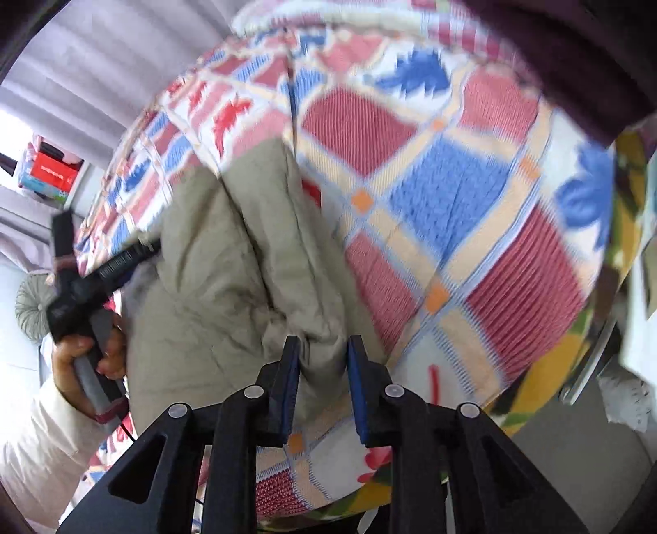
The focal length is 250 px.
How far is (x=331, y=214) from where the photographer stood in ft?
0.757

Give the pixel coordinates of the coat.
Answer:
[214, 287]

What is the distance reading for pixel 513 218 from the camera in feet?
0.420

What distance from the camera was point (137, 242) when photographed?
205 millimetres

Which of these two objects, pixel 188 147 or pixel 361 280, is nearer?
pixel 361 280

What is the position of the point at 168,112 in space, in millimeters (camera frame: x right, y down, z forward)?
(-500, -554, 579)

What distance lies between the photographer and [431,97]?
0.214 metres

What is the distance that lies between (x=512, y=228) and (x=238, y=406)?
0.582ft

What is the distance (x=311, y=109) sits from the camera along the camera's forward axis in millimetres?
272

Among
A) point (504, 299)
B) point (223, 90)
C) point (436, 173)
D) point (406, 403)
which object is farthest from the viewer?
point (223, 90)

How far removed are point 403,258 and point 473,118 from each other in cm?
16.0

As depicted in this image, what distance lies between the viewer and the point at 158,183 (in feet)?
1.629

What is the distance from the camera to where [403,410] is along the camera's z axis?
6.9 centimetres

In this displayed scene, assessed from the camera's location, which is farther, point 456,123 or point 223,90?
point 223,90

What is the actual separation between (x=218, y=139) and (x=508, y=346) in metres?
0.505

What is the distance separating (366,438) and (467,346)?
4.06 inches

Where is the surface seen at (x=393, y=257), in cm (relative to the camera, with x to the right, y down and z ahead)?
(5.5, -1.8, 18.8)

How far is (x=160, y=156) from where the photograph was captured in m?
0.530
